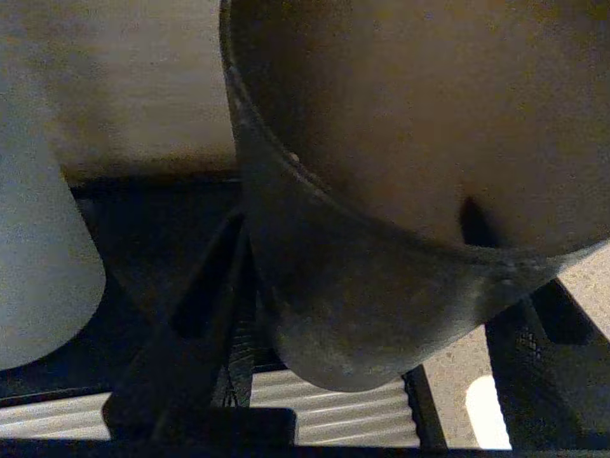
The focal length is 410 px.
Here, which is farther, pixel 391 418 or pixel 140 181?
pixel 140 181

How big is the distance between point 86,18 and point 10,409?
0.146 meters

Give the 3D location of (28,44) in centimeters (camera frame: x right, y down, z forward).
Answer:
(-11.1, -7.4, 17.4)

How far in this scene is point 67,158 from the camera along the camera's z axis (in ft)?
0.716

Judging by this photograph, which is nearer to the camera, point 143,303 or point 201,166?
point 143,303

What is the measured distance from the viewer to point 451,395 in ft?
0.732

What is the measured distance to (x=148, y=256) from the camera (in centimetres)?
18.6

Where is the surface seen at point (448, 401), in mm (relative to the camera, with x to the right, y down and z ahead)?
(80, 95, 223)

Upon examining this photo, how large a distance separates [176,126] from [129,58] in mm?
38

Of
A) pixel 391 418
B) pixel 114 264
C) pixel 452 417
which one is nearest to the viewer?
pixel 391 418

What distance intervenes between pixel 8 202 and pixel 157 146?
0.110 metres

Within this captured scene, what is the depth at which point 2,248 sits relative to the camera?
4.59 inches

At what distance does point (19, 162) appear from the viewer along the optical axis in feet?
0.377

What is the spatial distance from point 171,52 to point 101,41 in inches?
1.05

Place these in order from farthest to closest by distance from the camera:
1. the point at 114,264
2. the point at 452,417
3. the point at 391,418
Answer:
1. the point at 452,417
2. the point at 114,264
3. the point at 391,418

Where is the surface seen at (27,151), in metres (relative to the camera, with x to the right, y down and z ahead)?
(-0.076, -0.021, 0.118)

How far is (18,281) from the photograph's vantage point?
0.416 feet

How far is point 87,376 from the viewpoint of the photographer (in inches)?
5.90

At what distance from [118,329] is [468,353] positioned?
187 mm

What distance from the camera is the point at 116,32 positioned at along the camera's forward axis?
17.5cm

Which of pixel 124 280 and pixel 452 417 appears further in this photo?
pixel 452 417

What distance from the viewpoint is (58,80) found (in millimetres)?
187

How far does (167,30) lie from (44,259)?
10.6 cm
